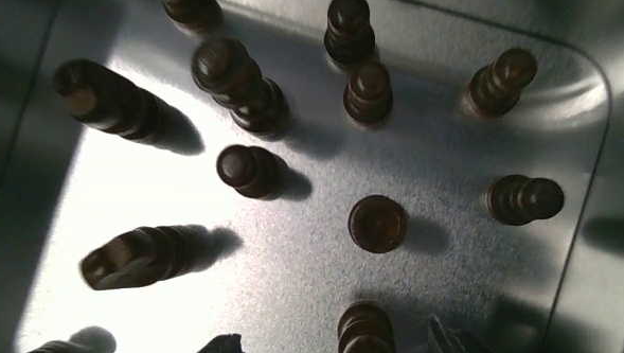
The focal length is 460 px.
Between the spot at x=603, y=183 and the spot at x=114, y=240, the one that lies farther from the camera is the spot at x=603, y=183.
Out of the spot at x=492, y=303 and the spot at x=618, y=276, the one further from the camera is the spot at x=492, y=303.
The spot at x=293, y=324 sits 143 millimeters from the camera.
